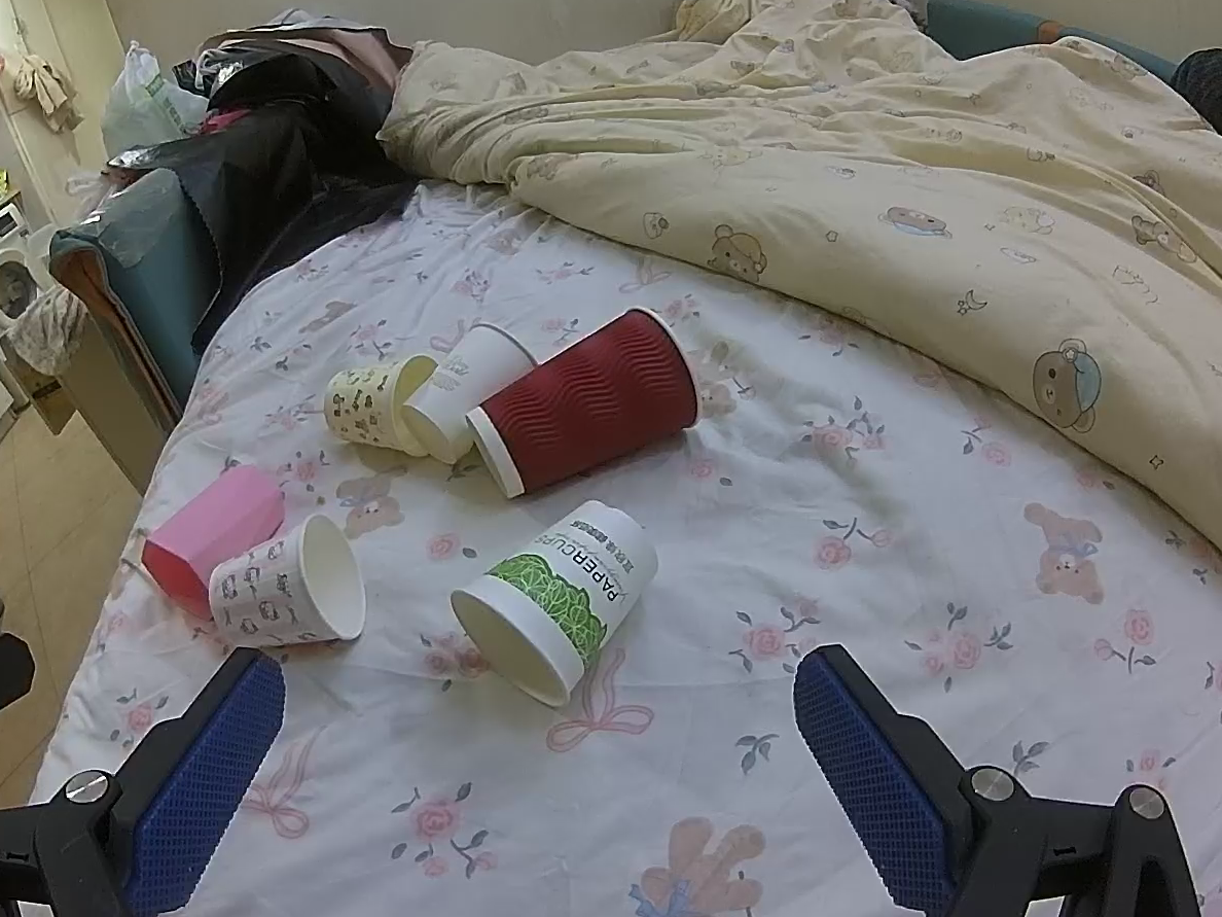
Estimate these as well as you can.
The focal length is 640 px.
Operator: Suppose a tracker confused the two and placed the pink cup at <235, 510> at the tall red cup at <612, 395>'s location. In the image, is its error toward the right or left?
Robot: right
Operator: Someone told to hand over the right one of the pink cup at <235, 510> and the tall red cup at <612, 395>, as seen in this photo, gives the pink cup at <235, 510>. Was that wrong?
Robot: yes
